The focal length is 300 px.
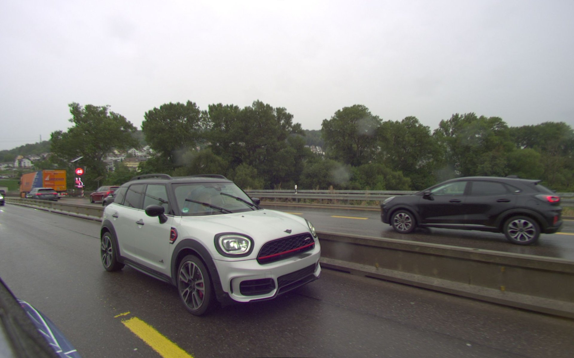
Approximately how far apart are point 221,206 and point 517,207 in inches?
253

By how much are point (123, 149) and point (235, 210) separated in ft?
280

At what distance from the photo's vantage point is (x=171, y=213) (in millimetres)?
5393

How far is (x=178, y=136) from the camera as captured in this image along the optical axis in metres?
79.2

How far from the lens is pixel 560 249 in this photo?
6045 millimetres

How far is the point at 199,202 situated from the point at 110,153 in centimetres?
8339

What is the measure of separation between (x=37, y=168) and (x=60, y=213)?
2902 centimetres

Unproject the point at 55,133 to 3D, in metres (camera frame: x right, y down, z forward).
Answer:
(-58.77, -11.18, 77.17)

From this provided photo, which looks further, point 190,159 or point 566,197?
point 190,159

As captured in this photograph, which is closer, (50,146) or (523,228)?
(523,228)

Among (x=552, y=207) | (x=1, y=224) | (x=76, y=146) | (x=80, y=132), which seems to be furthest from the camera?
(x=76, y=146)

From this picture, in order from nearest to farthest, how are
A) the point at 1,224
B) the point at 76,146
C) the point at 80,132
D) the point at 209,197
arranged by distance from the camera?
the point at 209,197
the point at 1,224
the point at 80,132
the point at 76,146

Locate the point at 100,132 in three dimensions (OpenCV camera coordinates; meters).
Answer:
(-45.21, -10.91, 74.27)

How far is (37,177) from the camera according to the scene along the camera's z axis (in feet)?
133

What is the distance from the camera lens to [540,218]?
251 inches

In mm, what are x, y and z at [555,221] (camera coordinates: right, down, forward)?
(5720, 886, 6264)

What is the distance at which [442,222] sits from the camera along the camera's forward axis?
759 cm

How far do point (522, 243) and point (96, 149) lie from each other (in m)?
84.9

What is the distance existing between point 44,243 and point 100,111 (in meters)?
85.2

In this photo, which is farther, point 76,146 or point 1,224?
point 76,146

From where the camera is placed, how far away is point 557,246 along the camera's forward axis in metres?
6.17

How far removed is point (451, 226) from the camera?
7469 mm

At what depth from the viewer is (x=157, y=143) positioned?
7822 cm
